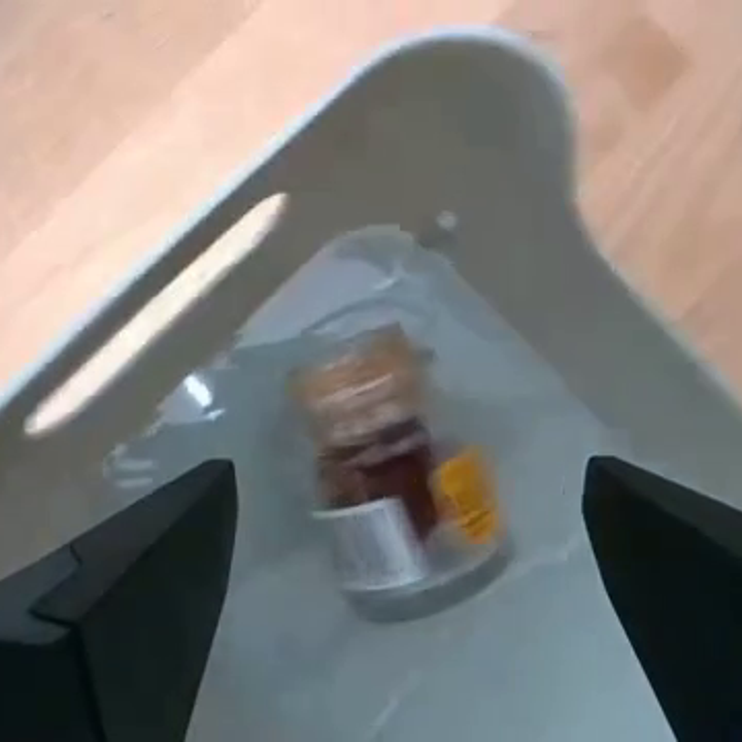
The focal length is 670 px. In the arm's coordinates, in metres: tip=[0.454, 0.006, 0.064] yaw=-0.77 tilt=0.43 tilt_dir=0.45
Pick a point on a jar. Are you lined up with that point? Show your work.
Jar: pixel (376, 485)
Where the gripper would land: (357, 471)
Offset right in the picture: about 0.004 m
Offset up in the picture: about -0.003 m
Picture right, in the arm's axes = (cos(yaw), sin(yaw)) = (cos(-0.77), sin(-0.77)) = (0.718, -0.696)
Picture up, in the arm's axes = (-sin(yaw), cos(yaw)) = (0.696, 0.718)
Move = offset right * picture right + offset up * picture up = 0.004 * (0.718, -0.696) + (-0.003) * (0.696, 0.718) = (0.001, -0.005) m
Goal = tip + move = (0.454, 0.006) + (0.001, -0.005) = (0.455, 0.001) m
Distance to move = sqrt(0.001^2 + (-0.005)^2) = 0.005 m
Lined up (within 0.02 m)? 0.005 < 0.02, so yes
